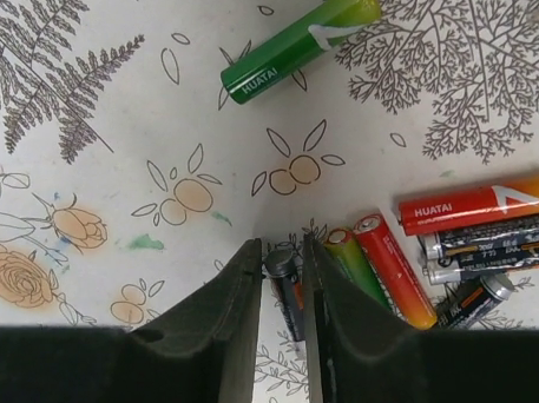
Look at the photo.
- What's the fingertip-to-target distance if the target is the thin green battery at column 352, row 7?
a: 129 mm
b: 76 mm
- b
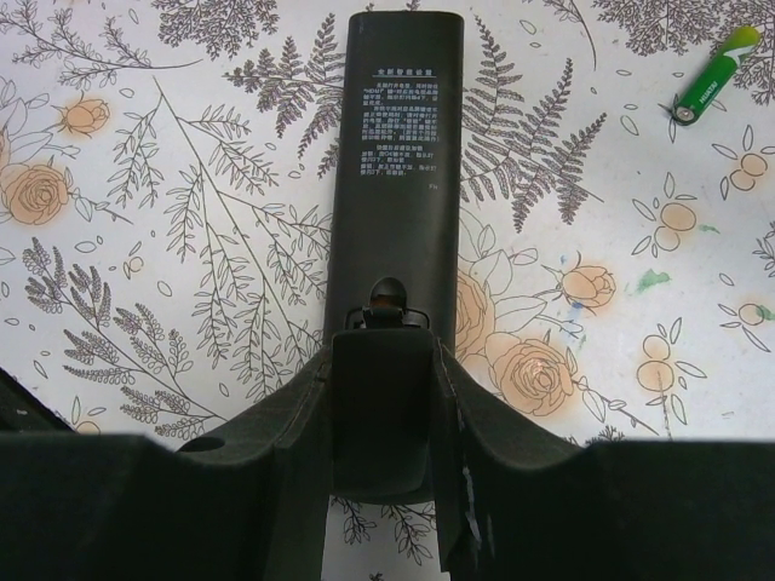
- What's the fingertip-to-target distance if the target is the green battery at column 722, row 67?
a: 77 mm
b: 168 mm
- b
